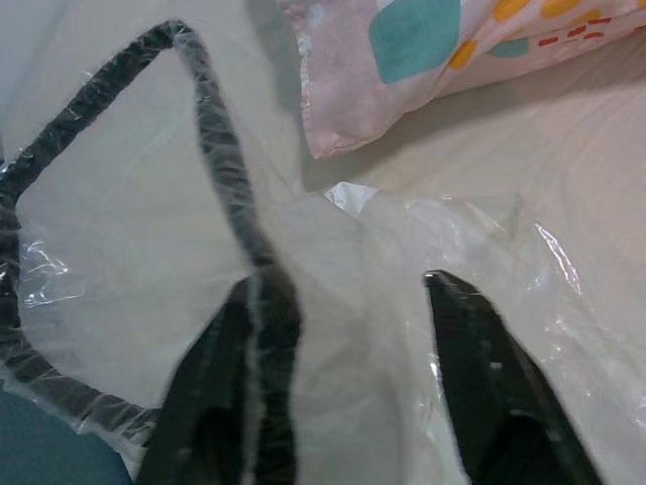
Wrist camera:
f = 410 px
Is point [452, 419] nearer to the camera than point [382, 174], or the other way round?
point [452, 419]

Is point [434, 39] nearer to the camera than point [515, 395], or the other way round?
point [515, 395]

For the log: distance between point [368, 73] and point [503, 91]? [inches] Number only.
3.4

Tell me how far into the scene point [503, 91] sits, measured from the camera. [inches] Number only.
10.0

